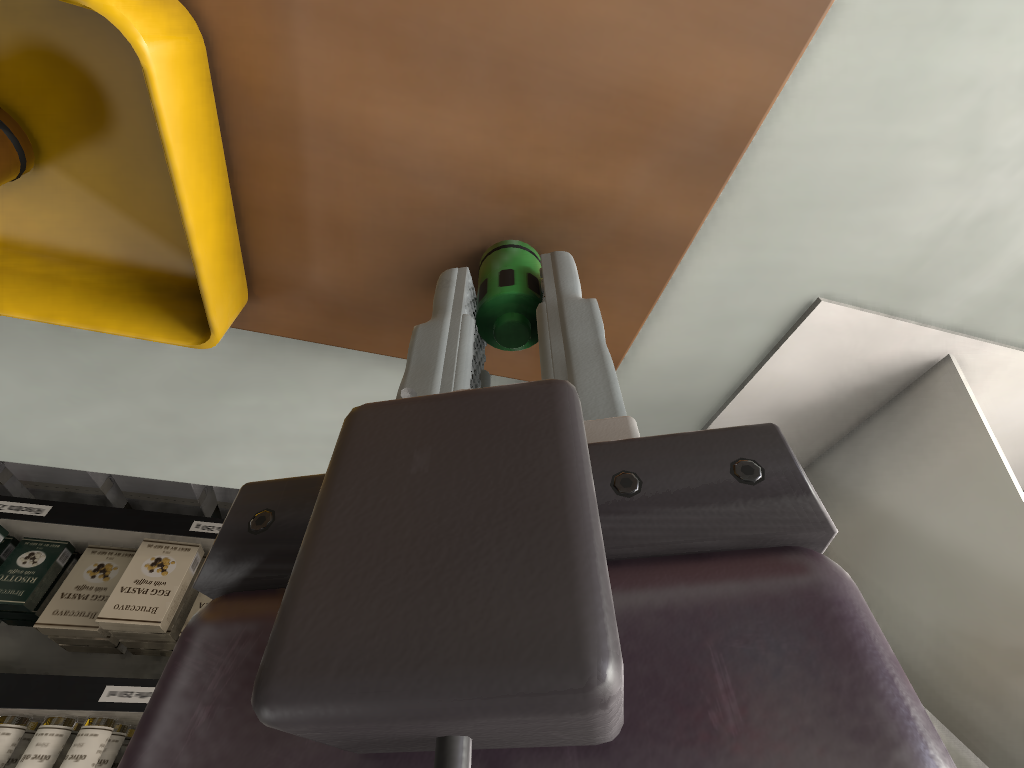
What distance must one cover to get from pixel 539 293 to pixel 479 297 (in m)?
0.020

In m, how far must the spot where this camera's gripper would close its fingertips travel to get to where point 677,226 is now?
0.066

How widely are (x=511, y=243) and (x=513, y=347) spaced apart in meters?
0.041

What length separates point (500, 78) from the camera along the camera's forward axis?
5.07 inches

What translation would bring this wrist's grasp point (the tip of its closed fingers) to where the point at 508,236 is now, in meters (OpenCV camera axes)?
(-0.001, -0.023, 0.008)

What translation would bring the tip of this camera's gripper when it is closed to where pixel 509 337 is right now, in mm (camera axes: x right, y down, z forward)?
(-1, 16, -14)

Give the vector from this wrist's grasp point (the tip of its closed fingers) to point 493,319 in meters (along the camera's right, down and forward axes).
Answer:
(-0.006, 0.010, -0.014)

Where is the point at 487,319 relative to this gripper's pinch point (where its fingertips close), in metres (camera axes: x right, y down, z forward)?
(-0.008, 0.010, -0.013)

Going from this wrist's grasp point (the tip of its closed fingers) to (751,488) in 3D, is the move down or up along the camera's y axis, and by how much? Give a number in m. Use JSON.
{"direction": "down", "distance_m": 0.046}

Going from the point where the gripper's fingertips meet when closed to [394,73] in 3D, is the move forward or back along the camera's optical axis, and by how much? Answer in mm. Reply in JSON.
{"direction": "back", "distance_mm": 28}

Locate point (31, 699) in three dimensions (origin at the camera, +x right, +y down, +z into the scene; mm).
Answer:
(-900, 591, 835)

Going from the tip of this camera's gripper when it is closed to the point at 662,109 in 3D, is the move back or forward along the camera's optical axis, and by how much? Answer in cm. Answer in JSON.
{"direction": "back", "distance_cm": 2.0}

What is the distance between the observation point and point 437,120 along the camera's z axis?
0.446 feet

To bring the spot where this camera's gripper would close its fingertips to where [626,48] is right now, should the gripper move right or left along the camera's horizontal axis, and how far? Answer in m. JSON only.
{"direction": "right", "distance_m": 0.032}

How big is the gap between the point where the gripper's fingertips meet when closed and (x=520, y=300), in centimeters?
1.8

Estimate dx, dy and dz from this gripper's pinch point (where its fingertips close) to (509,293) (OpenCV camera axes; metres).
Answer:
(0.000, 0.003, -0.018)

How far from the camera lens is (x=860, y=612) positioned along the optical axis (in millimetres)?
52

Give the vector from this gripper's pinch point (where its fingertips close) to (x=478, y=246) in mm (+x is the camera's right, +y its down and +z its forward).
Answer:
(-12, -20, 10)

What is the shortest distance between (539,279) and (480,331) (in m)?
0.027

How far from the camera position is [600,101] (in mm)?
133
